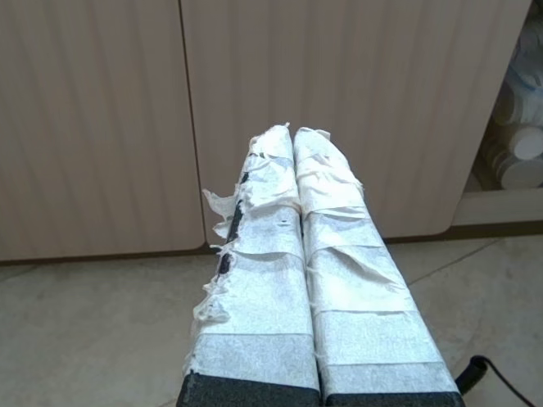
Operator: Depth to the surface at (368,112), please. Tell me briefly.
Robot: 29.1 inches.
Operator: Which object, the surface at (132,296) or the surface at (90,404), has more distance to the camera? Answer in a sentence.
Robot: The surface at (132,296) is farther.
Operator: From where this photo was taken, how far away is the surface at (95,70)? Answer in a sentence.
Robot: That's 25.5 inches.
